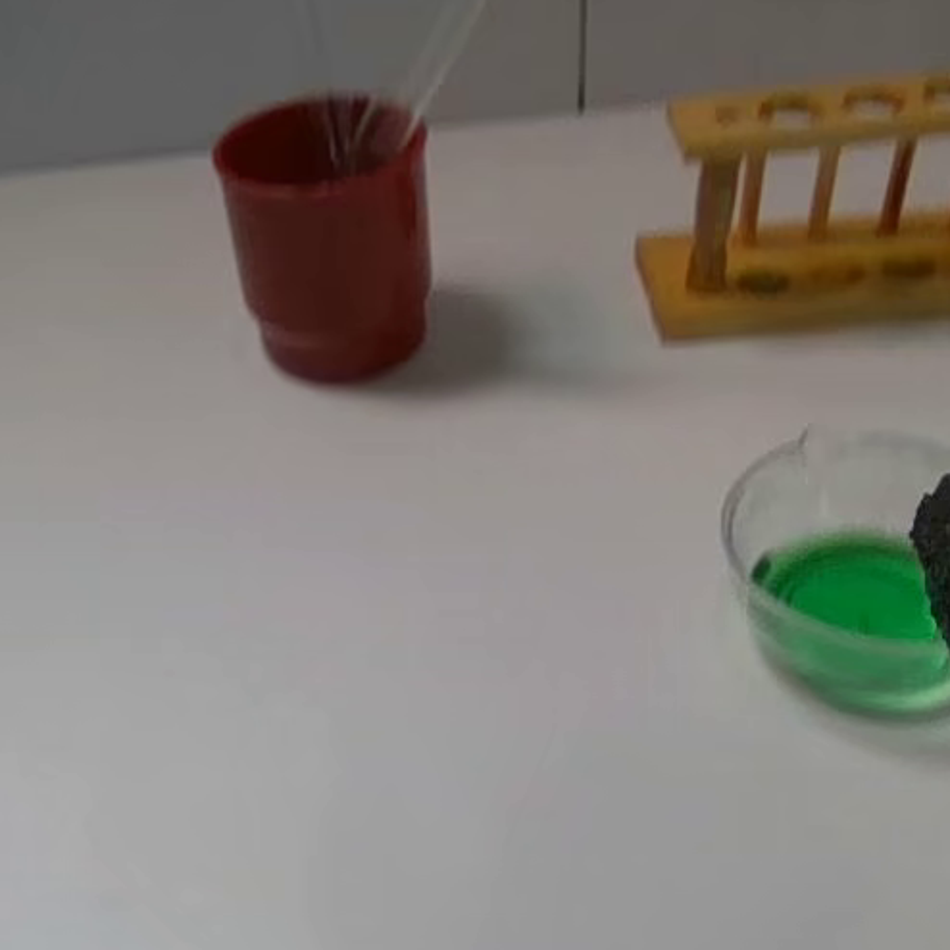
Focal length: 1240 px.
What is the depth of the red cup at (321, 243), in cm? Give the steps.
True span ≈ 11.4 cm
Opposite edges: (317, 98), (326, 381)
Span in pixels = √((326 - 317)² + (381 - 98)²) = 283 px
Distance from the camera = focal length × true span / span in pixels = 1240 × 11.4 / 283 = 50.0 cm
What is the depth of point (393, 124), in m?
0.48
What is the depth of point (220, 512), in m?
0.46
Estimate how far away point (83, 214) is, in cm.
63.4
